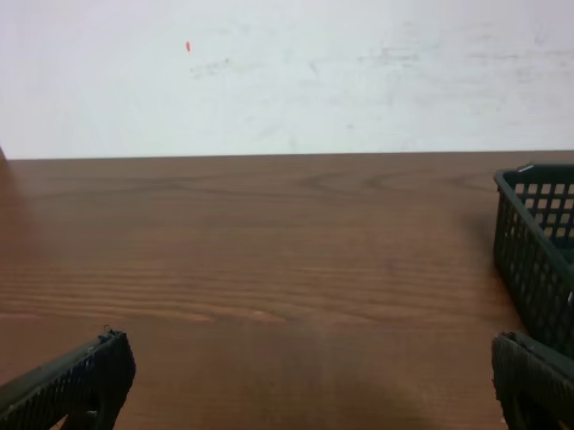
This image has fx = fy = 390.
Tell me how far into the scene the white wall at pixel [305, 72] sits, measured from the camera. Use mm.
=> 555 mm from the camera.
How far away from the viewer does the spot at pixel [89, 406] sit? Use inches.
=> I'd estimate 3 in.
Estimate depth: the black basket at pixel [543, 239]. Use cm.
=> It's 25 cm away.
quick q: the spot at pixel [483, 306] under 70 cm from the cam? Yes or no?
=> Yes.
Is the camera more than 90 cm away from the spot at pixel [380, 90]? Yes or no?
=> No.
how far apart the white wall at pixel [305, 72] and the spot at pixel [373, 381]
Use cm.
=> I get 43 cm.
